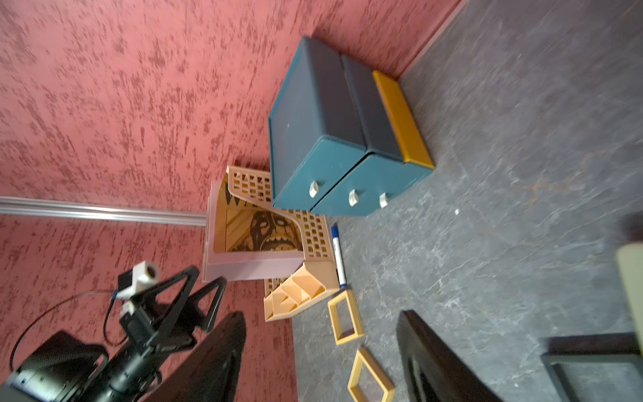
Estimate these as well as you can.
the yellow strip at (400,116) side-to-side offset relative to the gripper: Right 14.4 cm
sensor-to-yellow strip at (400,116) distance: 39.8 cm
